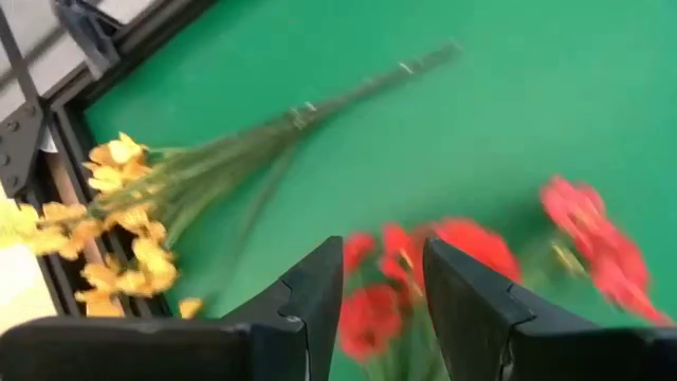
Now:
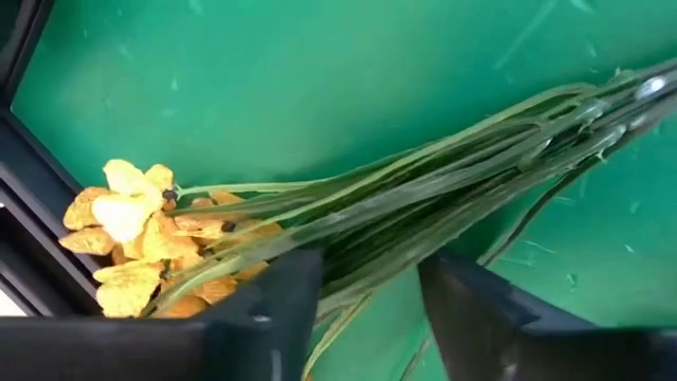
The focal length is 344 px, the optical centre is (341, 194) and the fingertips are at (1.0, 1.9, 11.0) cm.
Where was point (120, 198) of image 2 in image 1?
[123, 143]
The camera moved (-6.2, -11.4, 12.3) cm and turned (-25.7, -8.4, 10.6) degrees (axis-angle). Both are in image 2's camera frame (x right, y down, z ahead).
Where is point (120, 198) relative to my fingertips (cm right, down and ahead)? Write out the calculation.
In image 1: (123, 143)
Lens distortion: small
Corrected for the turn = (123, 143) rotated by (25.7, 8.4, -10.6) degrees = (141, 18)
Shift in y = 18 − 198 = -180 px
Pixels from centre = 18 − 194 = -176 px
Depth = (focal length × move down − pixels from centre × move ahead) ÷ shift = (344 × (-11.4) − (-176) × 12.3) ÷ (-180) = (-3921.6 − (-2164.8)) ÷ (-180) = -1756.8 ÷ (-180) = 9.8 cm
Right of the camera = (x − centre x) × depth ÷ focal length = (120 − 341) × 9.8 ÷ 344 = -6.3 cm
Down from the camera = (y − centre y) × depth ÷ focal length = (198 − 194) × 9.8 ÷ 344 = 0.1 cm
From the fingertips = (right, down, depth) − fingertips = (-6.3, 0.1, 9.8) − (1.0, 1.9, 11.0) = (-7.3, -1.8, -1.2) cm
Between the fingers? no
